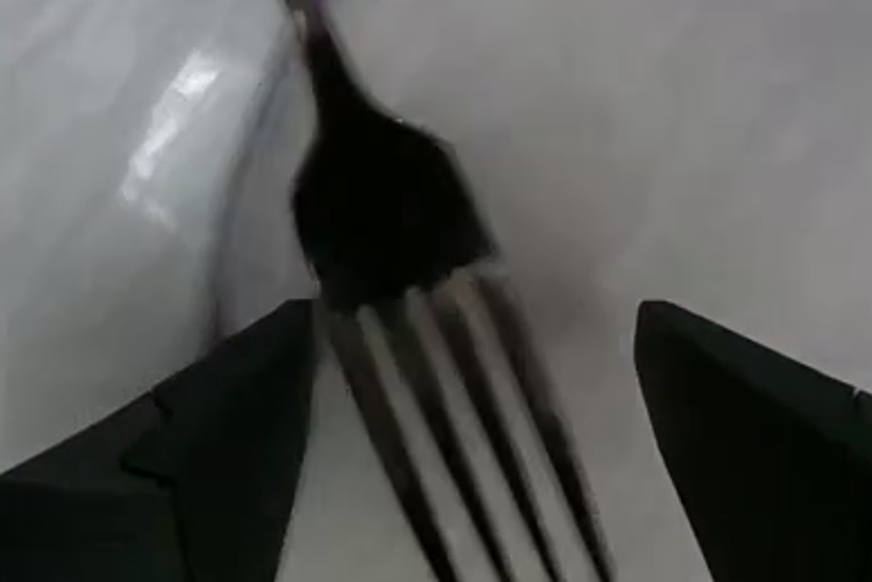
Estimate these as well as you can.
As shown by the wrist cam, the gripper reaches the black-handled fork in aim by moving up.
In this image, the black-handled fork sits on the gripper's left.
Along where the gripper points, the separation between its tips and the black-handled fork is 1 cm.
